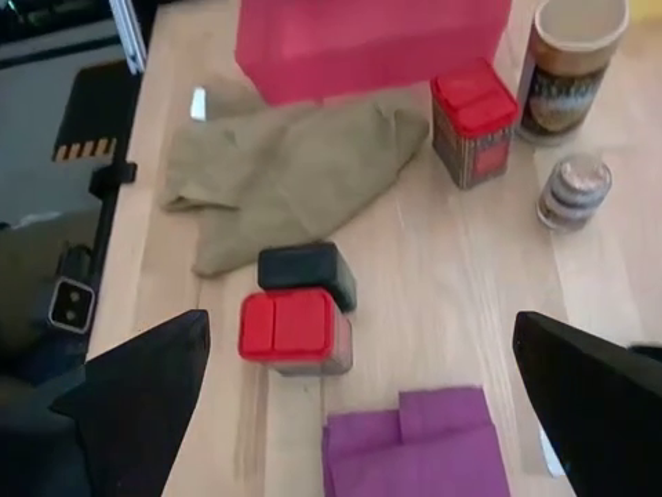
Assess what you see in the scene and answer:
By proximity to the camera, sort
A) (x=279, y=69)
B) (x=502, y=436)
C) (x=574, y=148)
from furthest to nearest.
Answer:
(x=279, y=69) → (x=574, y=148) → (x=502, y=436)

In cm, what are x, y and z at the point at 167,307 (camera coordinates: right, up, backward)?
(-15.4, -5.5, -41.6)

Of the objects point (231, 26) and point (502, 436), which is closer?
point (502, 436)

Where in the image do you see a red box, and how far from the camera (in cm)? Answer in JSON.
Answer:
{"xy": [287, 329], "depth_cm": 29.5}

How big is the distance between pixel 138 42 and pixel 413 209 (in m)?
0.415

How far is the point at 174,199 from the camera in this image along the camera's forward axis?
44.5cm

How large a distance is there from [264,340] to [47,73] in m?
2.269

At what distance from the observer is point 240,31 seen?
439mm

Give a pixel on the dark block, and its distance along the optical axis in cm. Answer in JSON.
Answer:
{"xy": [306, 269], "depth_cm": 30.9}

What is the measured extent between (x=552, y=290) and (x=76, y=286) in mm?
419

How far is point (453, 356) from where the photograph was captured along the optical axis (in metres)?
0.344

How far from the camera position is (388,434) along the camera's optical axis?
314mm

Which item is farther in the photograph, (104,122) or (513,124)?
(104,122)

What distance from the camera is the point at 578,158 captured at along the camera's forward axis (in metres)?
0.324

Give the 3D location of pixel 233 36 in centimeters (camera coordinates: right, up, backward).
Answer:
(-11.8, 25.7, -53.9)

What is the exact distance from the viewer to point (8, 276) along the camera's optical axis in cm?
63.2

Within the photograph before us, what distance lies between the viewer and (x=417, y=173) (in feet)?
1.350

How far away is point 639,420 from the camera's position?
71 mm

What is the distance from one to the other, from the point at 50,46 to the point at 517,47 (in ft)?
7.720
